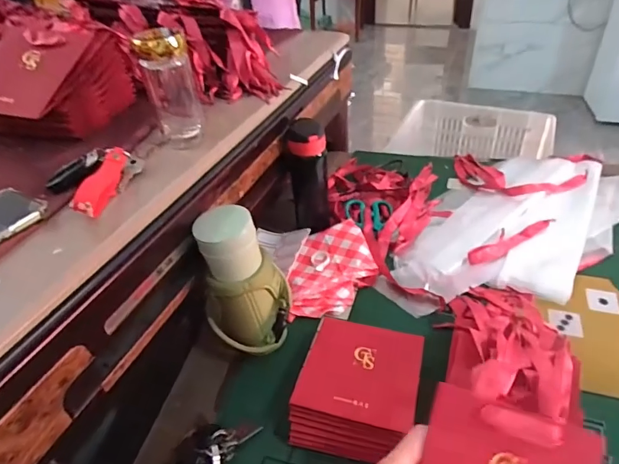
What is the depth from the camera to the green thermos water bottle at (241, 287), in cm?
55.0
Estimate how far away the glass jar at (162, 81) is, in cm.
51.2
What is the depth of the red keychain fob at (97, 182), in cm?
45.8
